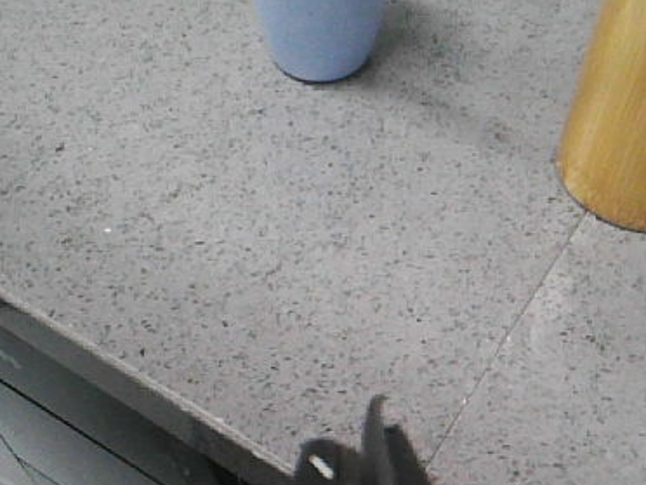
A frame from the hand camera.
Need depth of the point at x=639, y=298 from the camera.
361mm.
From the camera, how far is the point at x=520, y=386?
336mm.
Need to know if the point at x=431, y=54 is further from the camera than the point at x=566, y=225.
Yes.
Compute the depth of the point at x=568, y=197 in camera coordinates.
396mm.
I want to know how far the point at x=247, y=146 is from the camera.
420mm.
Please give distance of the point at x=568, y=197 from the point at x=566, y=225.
17mm.
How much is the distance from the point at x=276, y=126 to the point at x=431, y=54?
97mm.
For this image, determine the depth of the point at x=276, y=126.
428mm.
